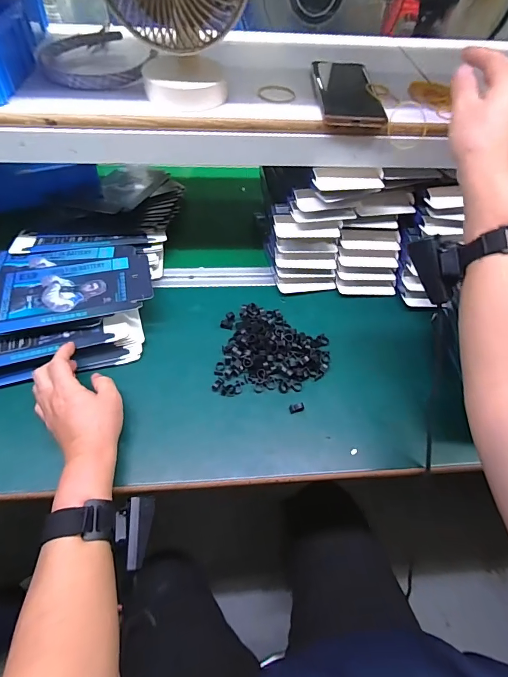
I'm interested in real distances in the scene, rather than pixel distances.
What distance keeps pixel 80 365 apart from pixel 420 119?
0.512 meters

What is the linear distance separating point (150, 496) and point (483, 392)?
34.8cm

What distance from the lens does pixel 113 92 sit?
1.452ft

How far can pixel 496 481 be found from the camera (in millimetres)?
312

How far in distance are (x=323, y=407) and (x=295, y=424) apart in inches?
1.78

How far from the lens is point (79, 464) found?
1.214ft

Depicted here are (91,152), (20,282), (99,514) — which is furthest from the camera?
(20,282)

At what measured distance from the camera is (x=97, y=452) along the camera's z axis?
380 mm

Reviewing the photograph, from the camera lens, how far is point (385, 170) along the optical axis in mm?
492

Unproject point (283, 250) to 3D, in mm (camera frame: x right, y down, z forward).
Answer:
(44, -133, 566)

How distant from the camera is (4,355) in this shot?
45.7 centimetres

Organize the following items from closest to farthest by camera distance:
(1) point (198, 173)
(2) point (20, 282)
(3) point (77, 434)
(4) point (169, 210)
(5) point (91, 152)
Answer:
(3) point (77, 434), (5) point (91, 152), (2) point (20, 282), (4) point (169, 210), (1) point (198, 173)

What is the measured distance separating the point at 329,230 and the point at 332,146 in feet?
0.374

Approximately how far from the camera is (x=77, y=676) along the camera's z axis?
0.861 feet

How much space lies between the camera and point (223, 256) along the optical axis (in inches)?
24.57

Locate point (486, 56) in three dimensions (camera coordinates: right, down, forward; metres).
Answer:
(0.230, -0.278, 0.370)

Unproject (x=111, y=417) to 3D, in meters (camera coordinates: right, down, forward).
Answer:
(-0.156, 0.087, 0.409)

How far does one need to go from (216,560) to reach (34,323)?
748 mm

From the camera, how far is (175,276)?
59.2cm

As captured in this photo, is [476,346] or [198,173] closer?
[476,346]

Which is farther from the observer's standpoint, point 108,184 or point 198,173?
point 198,173

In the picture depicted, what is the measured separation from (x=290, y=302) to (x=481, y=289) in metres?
0.273
